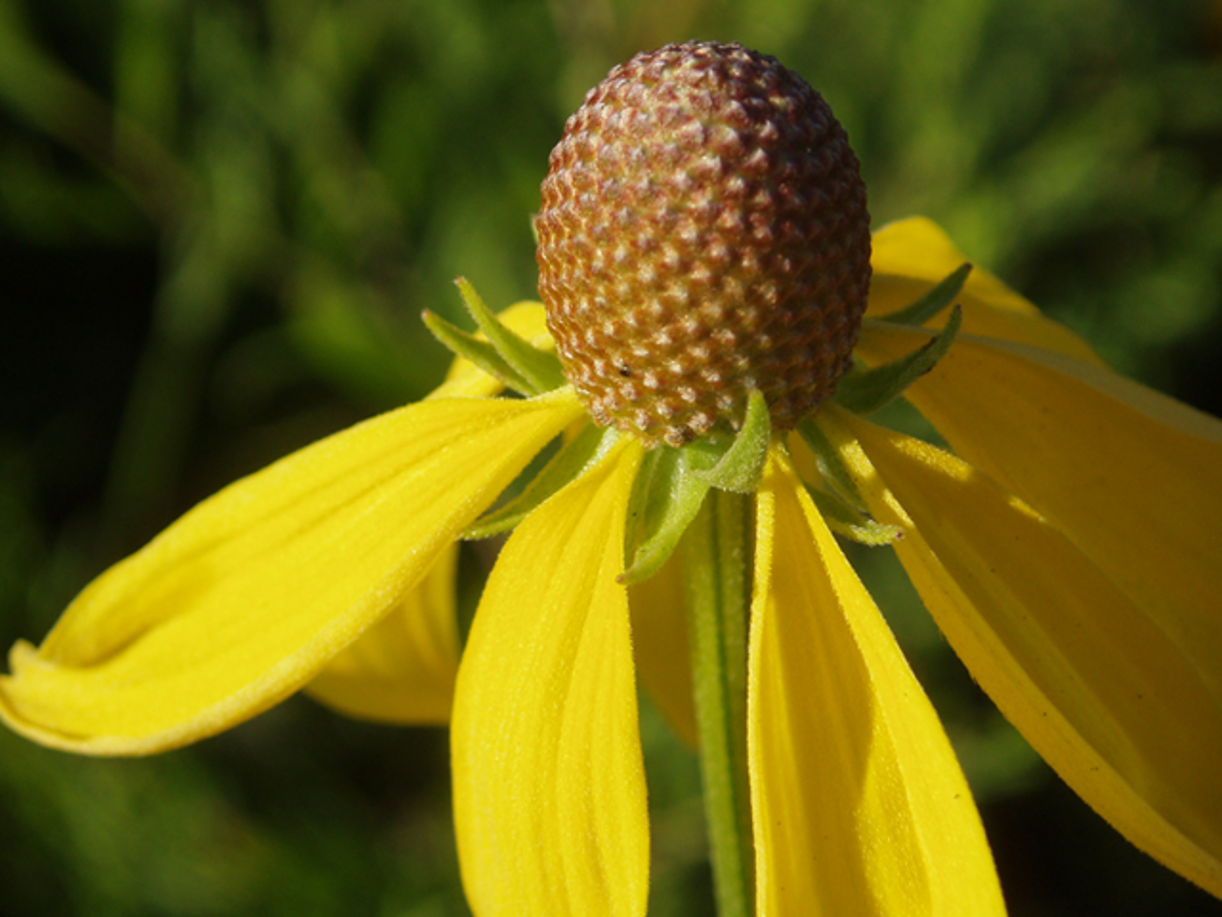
Is the brown cone out past 10 cm from the camera? Write 1 for yes and 0 for no.
0
Less than 5.4 cm between the lens and the yellow petal at 426,612? Write 1 for yes and 0 for no.
0
Taking depth into account, what's the distance between the green leaf at 547,482 and the brown cone at 701,243? Answer in a sentence.
The green leaf at 547,482 and the brown cone at 701,243 sit about 1.1 cm from each other.
Please give distance of the spot at pixel 33,776 from the drooping petal at 1060,650. Answer in a sentence.
The estimated distance from the drooping petal at 1060,650 to the spot at pixel 33,776 is 6.9 cm.
Roughly how far is the yellow petal at 426,612 from the spot at pixel 695,281 in the actual scene? Answer in a sentence.
A straight line from the yellow petal at 426,612 to the spot at pixel 695,281 would be 2.5 cm long.
Tell me how far it is between the spot at pixel 820,734 and the spot at pixel 583,646. Answer in a sentence.
The distance from the spot at pixel 820,734 to the spot at pixel 583,646 is 1.0 cm.
The drooping petal at 1060,650 — depth? Answer in a sentence.
In camera coordinates, the drooping petal at 1060,650 has a depth of 7.2 cm.
